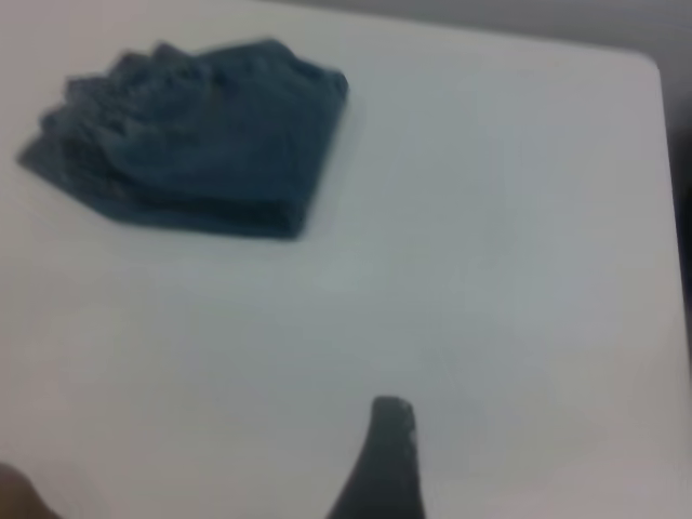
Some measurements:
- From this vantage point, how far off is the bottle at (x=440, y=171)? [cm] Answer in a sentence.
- I can't tell, because I don't see any bottle.
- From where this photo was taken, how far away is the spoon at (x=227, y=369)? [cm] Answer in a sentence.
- The camera can't see the spoon from here.
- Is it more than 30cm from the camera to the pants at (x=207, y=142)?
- Yep
